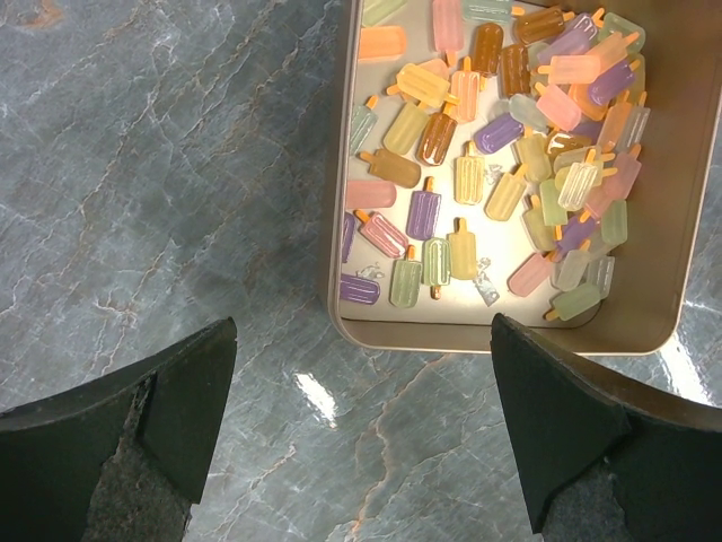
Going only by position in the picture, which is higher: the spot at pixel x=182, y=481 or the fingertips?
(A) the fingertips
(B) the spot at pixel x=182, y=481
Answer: (A)
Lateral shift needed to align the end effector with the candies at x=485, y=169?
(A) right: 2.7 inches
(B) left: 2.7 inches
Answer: (A)
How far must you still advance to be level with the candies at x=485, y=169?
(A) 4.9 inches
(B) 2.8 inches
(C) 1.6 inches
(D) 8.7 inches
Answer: (A)
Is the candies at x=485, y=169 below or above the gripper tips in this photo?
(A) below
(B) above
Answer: (B)
